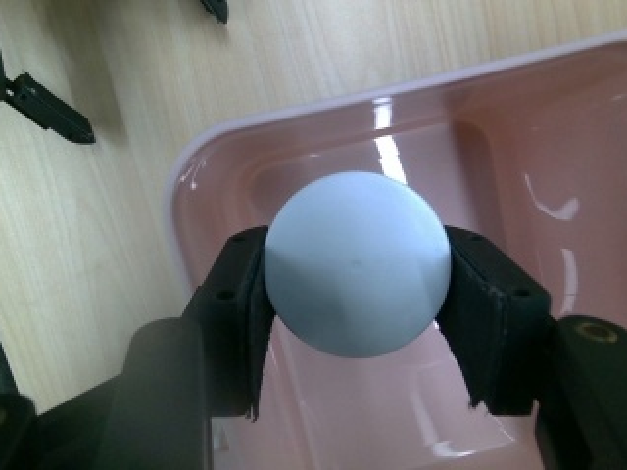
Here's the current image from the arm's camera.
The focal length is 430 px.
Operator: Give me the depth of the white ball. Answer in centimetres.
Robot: approx. 8.8 centimeters
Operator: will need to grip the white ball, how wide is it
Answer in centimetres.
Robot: approx. 3.8 centimeters
